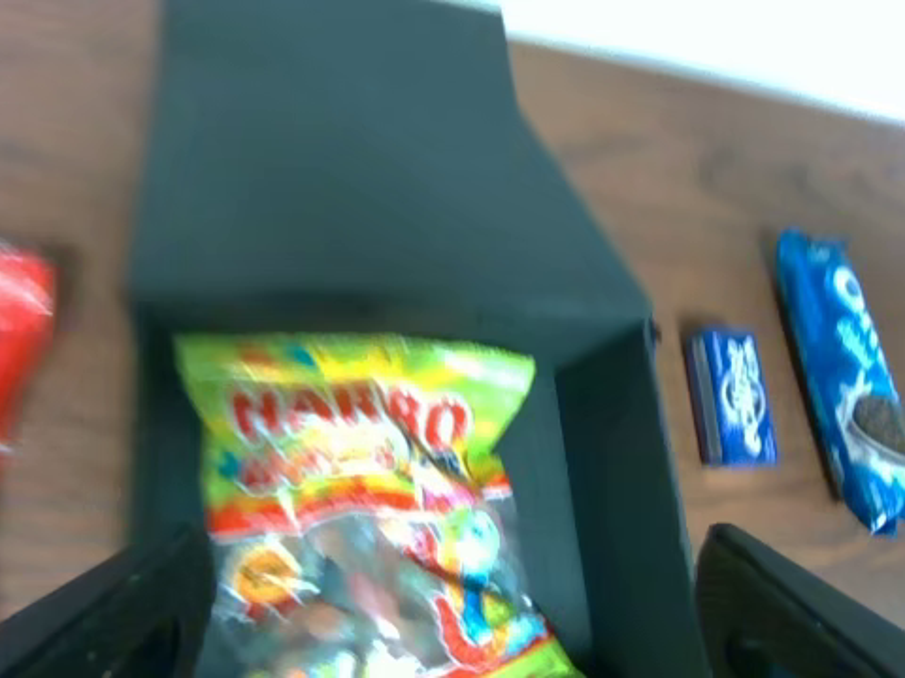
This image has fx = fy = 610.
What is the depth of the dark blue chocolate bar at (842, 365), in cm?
36.9
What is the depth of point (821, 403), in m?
0.38
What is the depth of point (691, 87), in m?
0.45
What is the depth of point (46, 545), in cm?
22.5
